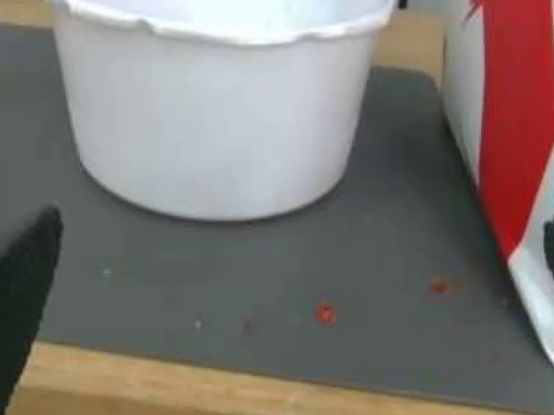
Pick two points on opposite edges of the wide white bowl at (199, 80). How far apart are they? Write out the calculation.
Actual size ≈ 17.6 cm
Endpoints: (61, 72), (364, 90)
Apparent size = √((364 - 61)² + (90 - 72)²) = 304 px
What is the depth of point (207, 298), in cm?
28.9
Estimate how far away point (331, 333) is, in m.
0.27
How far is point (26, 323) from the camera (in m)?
0.10
